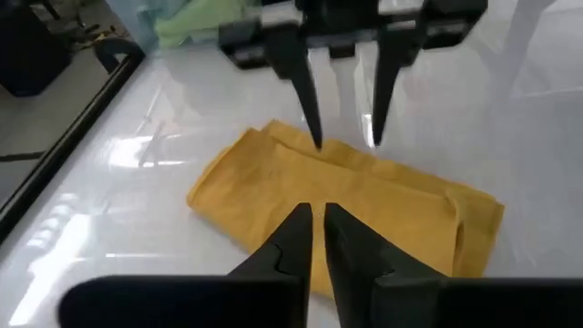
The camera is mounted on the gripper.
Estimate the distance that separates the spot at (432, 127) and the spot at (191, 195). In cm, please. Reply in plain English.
That's roughly 24.5 cm.
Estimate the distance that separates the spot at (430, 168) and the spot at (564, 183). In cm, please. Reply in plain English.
That's roughly 9.6 cm.
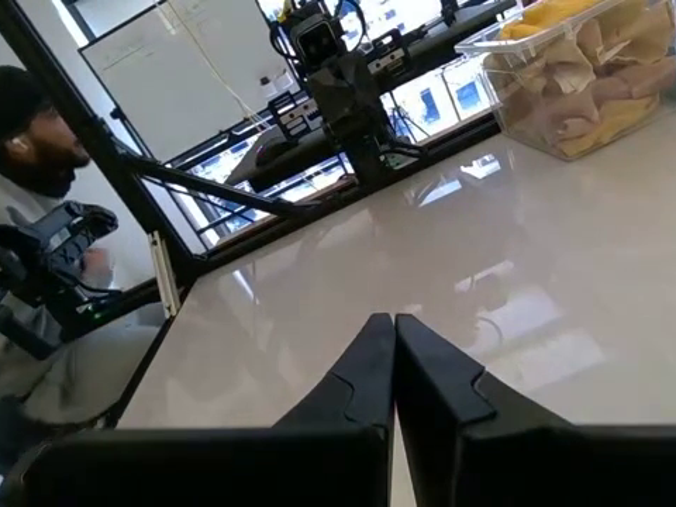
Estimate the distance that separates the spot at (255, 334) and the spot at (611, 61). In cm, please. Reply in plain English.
That's roughly 49.6 cm.
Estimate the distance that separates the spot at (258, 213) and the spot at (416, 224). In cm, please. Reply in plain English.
That's roughly 34.4 cm.
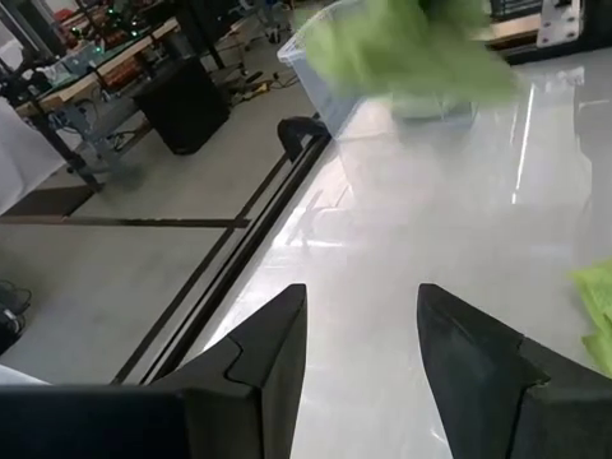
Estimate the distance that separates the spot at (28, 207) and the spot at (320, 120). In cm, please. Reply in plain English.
That's roughly 458.5 cm.
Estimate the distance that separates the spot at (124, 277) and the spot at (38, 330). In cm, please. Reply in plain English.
That's roughly 55.2 cm.
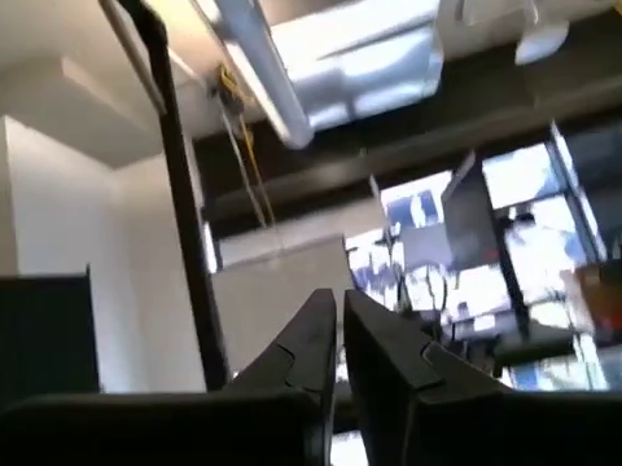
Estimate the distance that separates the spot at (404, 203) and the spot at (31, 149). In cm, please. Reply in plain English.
That's roughly 302.0 cm.
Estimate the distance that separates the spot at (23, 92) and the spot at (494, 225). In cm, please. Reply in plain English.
That's roughly 283.0 cm.
